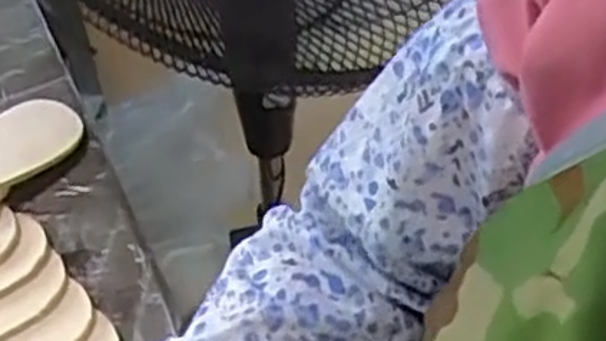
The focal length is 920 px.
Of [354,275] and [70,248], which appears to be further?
[70,248]

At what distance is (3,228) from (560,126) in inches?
15.67

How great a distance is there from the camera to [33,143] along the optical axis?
0.605 metres

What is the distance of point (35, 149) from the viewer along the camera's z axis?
60.2 cm

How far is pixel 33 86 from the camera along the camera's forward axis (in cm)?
64.6

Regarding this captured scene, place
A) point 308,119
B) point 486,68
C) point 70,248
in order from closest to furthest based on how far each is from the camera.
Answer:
point 486,68, point 70,248, point 308,119

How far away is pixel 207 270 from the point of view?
121.1 centimetres

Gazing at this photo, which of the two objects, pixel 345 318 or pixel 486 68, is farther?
pixel 345 318

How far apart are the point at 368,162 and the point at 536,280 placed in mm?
115

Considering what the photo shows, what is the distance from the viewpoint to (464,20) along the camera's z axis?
32.2 cm

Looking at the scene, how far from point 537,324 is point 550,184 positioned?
4.0 cm

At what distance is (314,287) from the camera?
14.21 inches

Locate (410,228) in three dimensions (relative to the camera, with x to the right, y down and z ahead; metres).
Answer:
(0.038, 0.021, 0.340)

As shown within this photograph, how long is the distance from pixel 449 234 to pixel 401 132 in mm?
42

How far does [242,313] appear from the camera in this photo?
0.351 m

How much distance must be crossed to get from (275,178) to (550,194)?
0.722 metres

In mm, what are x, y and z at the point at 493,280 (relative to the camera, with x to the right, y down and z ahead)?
(51, 30, 259)

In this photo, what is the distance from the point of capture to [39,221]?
1.916 feet

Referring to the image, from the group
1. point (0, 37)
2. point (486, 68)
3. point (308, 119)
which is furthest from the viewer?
point (308, 119)

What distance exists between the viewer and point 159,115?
1248 mm

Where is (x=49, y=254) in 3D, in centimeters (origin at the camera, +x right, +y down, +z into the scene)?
(-15.8, 5.3, 56.2)
